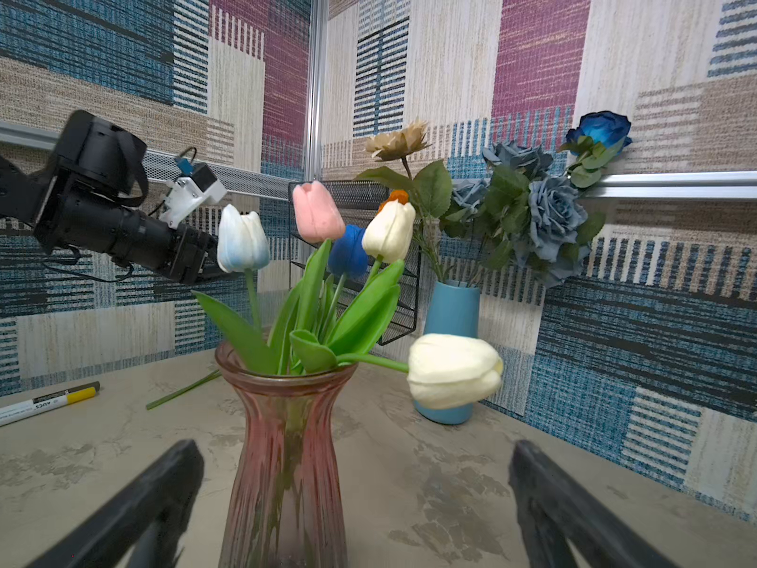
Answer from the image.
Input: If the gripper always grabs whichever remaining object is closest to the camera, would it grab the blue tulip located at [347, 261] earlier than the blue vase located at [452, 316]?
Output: yes
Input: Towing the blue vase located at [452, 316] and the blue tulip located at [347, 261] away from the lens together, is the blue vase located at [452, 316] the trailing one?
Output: no
